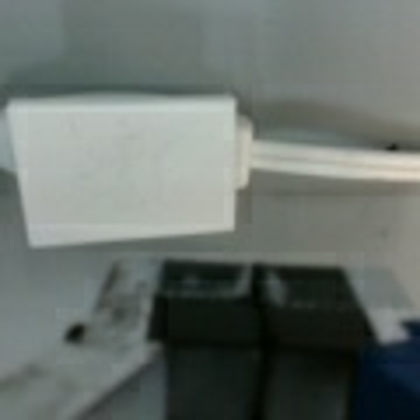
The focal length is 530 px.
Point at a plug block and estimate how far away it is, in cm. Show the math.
Location: (127, 166)
Edge pixels: (18, 173), (249, 159)
Size in pixels = √((249 - 18)² + (173 - 159)²) = 231 px
Real size ≈ 4.9 cm
Distance = focal length · real size / size in pixels = 530 · 4.9 / 231 = 11.2 cm
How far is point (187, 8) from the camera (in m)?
0.119
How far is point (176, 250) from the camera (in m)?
0.148
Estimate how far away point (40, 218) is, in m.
0.109
